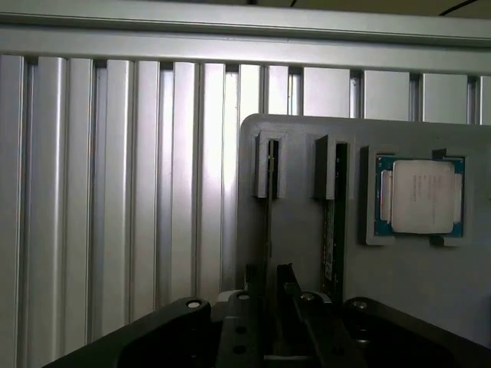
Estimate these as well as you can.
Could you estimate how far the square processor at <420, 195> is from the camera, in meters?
0.172 meters

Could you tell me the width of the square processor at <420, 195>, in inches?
2.0 inches

